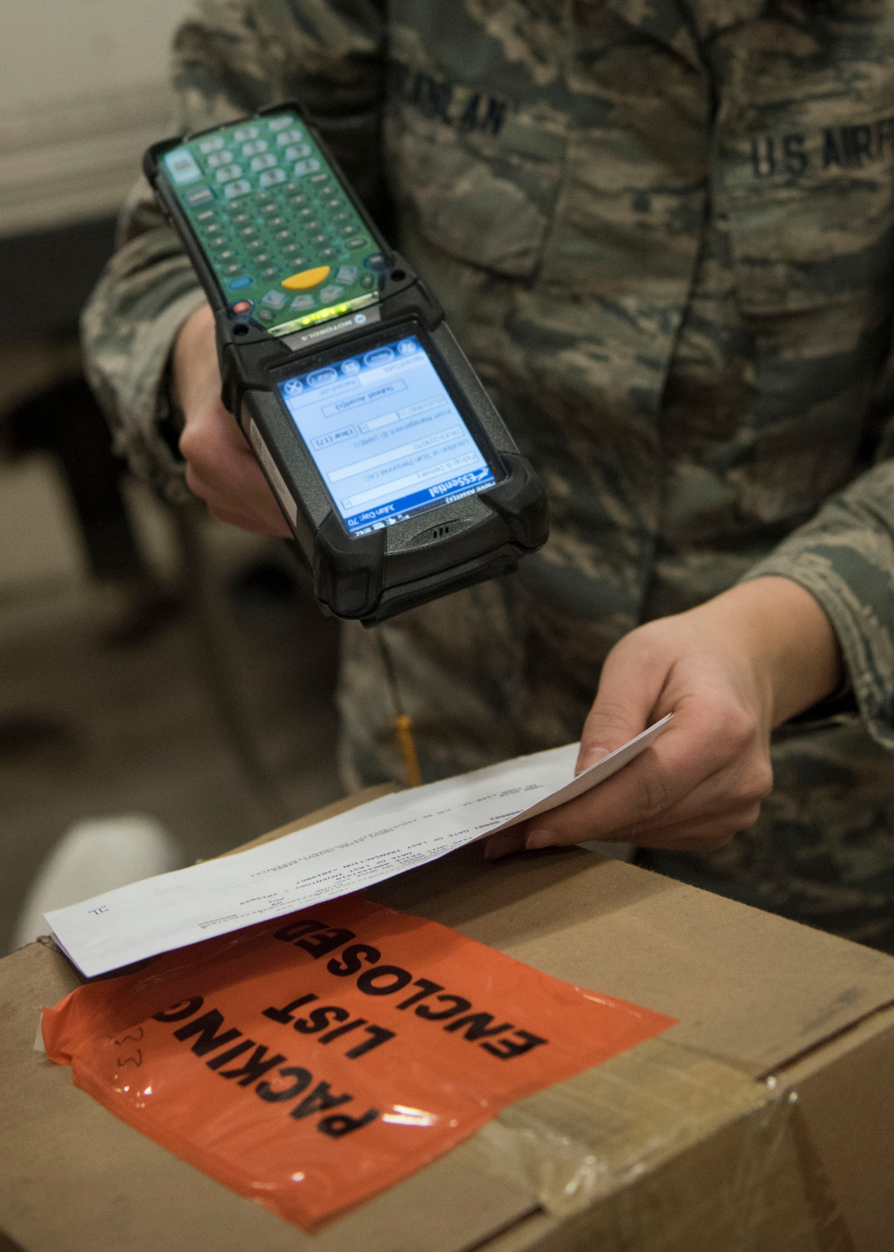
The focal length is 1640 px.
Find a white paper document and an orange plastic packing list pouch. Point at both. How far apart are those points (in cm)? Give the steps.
White paper document: at (325, 857), depth ≈ 64.7 cm
Orange plastic packing list pouch: at (328, 1051), depth ≈ 55.9 cm
Offset across the image ≈ 5.4 cm
Depth offset = 64.7 - 55.9 = 8.8 cm
Total distance = sqrt(offset across the image^2 + depth offset^2) = sqrt(5.4^2 + 8.8^2) = 10.3 cm
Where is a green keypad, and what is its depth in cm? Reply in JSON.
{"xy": [275, 224], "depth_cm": 73.7}
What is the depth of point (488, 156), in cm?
85.9
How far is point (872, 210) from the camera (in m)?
0.82
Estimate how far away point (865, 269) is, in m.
0.83
